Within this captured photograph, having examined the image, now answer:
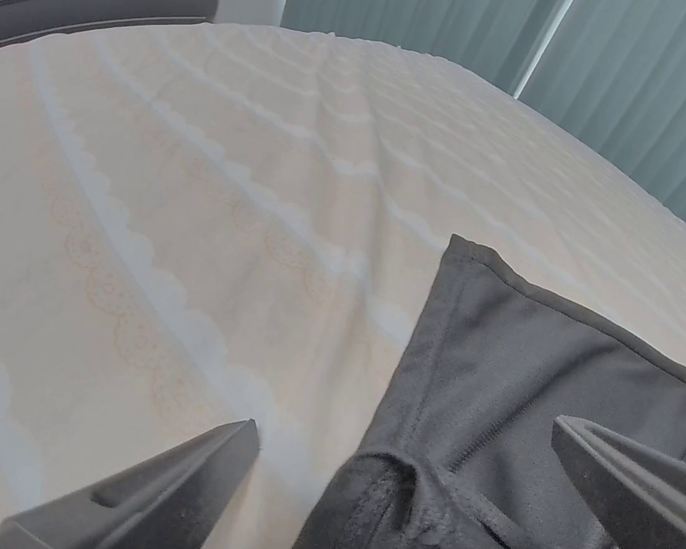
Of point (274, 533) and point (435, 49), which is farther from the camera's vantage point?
point (435, 49)

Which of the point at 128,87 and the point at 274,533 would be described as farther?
the point at 128,87

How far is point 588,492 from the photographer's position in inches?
2.31

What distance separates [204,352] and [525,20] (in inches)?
65.14

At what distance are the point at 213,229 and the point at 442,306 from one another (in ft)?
0.396

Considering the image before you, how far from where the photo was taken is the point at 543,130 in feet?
2.219

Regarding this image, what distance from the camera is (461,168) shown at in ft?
0.981

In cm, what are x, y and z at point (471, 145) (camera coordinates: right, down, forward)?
(15.7, -16.4, 36.6)

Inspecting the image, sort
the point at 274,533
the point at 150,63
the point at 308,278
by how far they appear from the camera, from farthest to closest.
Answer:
the point at 150,63 > the point at 308,278 > the point at 274,533

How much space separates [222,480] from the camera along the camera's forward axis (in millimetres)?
78

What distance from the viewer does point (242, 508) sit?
0.085m

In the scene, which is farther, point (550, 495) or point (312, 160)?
point (312, 160)

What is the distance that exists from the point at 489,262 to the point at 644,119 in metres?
1.486

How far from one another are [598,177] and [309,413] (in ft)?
2.513

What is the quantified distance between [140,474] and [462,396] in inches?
4.46

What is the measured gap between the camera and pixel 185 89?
264 mm

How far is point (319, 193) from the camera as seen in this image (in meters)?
0.201

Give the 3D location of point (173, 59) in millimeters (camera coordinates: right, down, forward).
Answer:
(-199, -236, 306)

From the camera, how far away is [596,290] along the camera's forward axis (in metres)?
0.221

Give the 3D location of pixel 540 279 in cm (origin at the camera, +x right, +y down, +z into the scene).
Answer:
(14.3, 0.4, 20.6)

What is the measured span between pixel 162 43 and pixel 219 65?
9.3 centimetres

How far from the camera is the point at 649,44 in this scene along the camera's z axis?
0.730m

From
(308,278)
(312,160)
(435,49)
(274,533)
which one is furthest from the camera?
(435,49)
